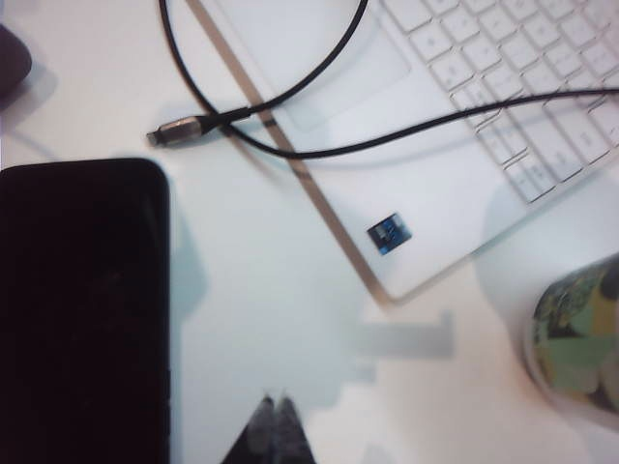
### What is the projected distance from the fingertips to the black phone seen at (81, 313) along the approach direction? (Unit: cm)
About 7.8 centimeters.

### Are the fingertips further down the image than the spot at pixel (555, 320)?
Yes.

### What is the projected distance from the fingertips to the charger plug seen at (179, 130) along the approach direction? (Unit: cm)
About 14.4 centimeters.

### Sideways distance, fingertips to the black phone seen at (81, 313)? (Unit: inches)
Left 3.6 inches.

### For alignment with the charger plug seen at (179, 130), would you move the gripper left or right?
Left.

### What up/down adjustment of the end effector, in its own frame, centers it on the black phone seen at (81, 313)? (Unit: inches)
Down 1.9 inches.

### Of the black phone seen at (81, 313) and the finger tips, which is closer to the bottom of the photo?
The finger tips.

